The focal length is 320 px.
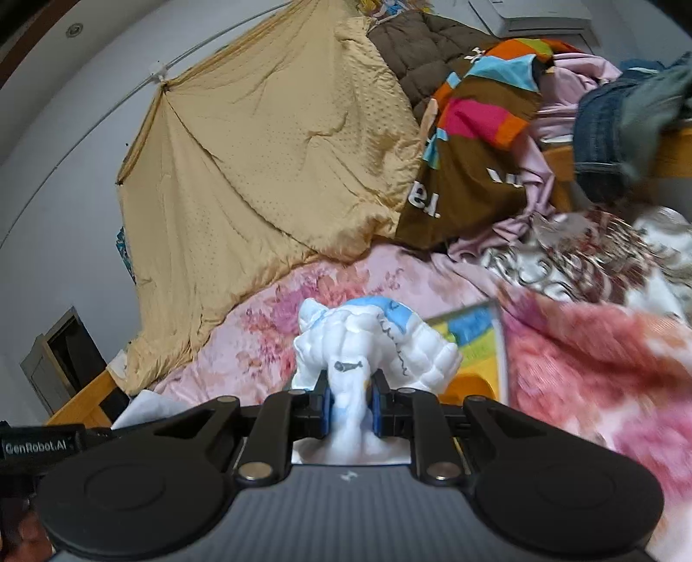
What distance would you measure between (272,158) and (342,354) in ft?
3.440

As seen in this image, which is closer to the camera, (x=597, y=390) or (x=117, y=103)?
(x=597, y=390)

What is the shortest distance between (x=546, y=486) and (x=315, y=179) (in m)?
1.031

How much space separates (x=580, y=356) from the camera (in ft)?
0.868

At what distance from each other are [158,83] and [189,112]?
0.322m

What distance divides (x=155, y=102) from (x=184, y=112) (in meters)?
0.198

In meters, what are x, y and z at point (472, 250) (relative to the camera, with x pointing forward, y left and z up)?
(0.572, -0.229, 0.094)

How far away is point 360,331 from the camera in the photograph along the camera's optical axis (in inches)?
5.44

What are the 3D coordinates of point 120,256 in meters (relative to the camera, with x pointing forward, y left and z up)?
(1.224, 1.091, 0.209)

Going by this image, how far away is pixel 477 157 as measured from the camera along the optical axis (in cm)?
50.0

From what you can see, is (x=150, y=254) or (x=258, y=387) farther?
(x=150, y=254)

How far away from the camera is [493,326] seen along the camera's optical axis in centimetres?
40.6

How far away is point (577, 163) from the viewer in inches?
11.80

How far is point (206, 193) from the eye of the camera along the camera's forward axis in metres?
0.999

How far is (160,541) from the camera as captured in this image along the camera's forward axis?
32mm

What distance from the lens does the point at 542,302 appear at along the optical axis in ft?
1.047

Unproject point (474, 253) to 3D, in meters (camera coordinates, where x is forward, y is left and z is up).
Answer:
(0.575, -0.235, 0.090)

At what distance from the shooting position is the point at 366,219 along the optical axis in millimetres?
727

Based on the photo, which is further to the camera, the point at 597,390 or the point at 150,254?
the point at 150,254

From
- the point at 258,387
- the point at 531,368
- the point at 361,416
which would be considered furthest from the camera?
the point at 258,387

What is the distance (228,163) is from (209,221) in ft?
0.747

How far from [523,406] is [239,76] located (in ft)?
4.696

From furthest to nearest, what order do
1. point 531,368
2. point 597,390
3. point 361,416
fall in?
point 531,368 → point 597,390 → point 361,416
